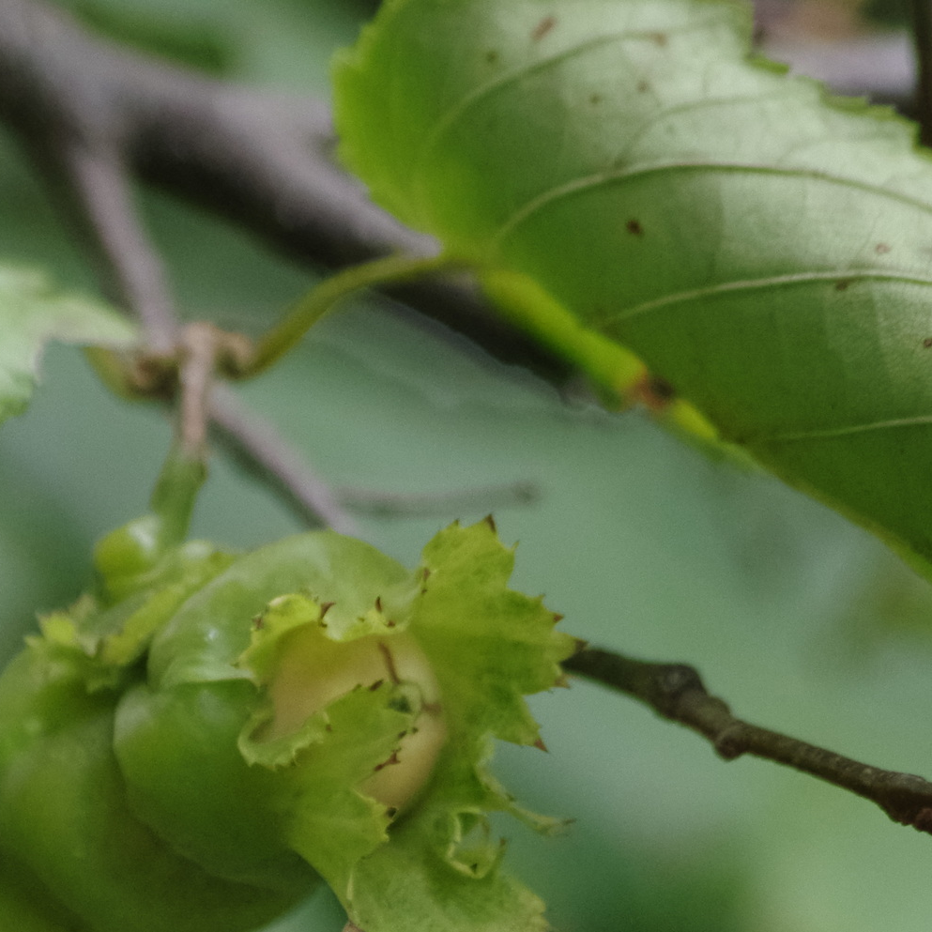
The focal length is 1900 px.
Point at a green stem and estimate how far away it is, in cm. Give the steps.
Location: (331, 299)
Endpoints: (232, 372), (444, 254)
Size in pixels = √((444 - 232)² + (372 - 254)²) = 243 px
Real size ≈ 1.6 cm
Distance from the camera = focal length · real size / size in pixels = 1900 · 1.6 / 243 = 12.5 cm
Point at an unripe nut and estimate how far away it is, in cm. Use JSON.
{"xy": [361, 670], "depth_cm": 9.7}
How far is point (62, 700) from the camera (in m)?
0.10
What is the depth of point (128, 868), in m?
0.10
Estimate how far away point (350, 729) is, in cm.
9.4
